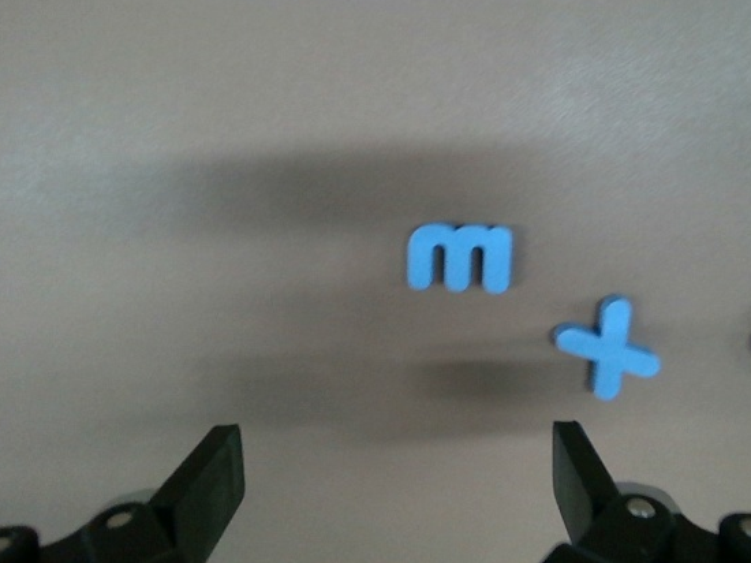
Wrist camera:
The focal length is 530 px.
If a spotlight sweeping sideways lit the blue X-shaped letter at (604, 345) first and then the small blue letter at (459, 242), which way was it moving, right or left?
A. left B. right
A
If image x increased to the left instead, would the x of the small blue letter at (459, 242) minus the x of the blue X-shaped letter at (604, 345) be positive or negative?
A. positive B. negative
A
